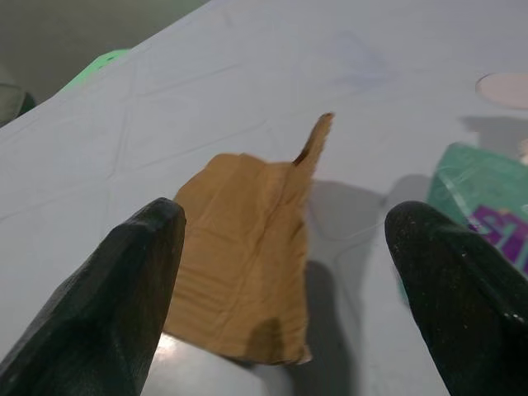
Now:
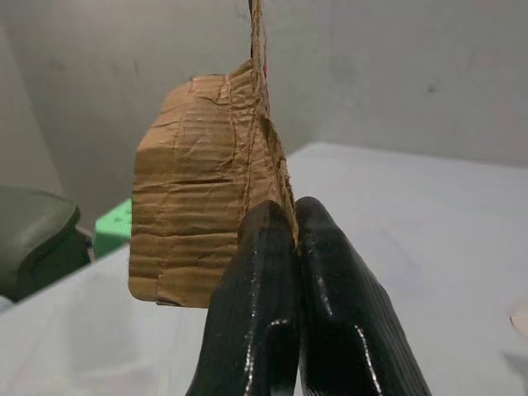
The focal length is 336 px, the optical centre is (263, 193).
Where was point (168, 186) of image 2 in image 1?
moved
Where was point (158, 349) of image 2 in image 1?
[88, 179]
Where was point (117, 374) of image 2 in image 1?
[46, 207]
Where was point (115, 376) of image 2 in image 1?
[44, 209]
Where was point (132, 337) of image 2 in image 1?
[59, 175]
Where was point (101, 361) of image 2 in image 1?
[28, 200]
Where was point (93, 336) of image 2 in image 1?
[18, 180]
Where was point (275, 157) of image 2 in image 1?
moved
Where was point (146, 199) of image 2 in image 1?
moved
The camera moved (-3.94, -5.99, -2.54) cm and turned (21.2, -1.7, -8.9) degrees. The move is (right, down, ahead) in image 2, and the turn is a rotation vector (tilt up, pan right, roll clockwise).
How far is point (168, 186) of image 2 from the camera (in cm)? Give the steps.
In image 1: it moved, so can't triangulate
Depth: about 13.8 cm
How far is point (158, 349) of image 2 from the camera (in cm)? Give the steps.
In image 1: (88, 179)
Lens distortion: small
Corrected for the turn = (88, 179) rotated by (-21.2, 1.7, 8.9) degrees = (88, 278)
Shift in y = 278 - 349 = -71 px
Pixels from centre = 278 - 193 = 85 px
Depth = (focal length * move down - pixels from centre * move ahead) / shift = (336 * (-5.99) - 85 * (-2.54)) / (-71) = (-2012.64 - (-215.9)) / (-71) = -1796.74 / (-71) = 25.3 cm
